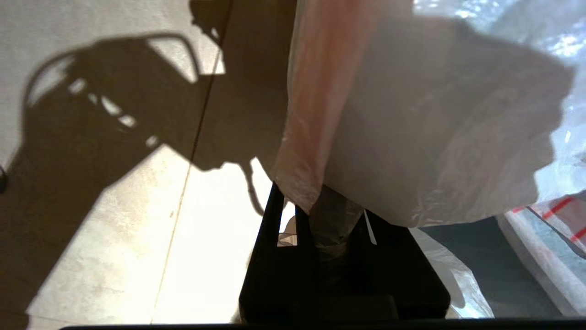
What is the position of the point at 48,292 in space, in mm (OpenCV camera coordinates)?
(-308, 159, 375)

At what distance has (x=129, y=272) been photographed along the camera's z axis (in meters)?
0.375

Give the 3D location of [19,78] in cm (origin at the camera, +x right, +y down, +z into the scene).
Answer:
(-27.6, -9.1, 30.1)

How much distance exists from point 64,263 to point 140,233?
0.105 meters

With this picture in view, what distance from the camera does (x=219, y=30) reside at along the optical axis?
0.995 feet

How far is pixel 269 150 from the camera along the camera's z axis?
0.341 m

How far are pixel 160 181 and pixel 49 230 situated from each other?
14.8cm

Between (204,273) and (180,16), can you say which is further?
(204,273)

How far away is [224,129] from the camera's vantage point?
33.2cm

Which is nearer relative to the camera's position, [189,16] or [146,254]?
[189,16]

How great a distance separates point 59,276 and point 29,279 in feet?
0.116

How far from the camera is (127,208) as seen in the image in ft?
1.149

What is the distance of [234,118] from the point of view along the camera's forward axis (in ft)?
1.077

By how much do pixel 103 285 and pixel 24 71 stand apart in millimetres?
262

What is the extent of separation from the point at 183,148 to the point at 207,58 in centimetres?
10.1

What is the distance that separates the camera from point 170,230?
1.189ft

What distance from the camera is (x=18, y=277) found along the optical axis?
36.6cm

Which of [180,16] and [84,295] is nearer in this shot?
[180,16]

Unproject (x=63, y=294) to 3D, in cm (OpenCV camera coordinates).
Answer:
(-29.1, 16.3, 37.8)

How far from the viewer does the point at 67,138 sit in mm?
322

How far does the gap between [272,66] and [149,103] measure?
137 millimetres
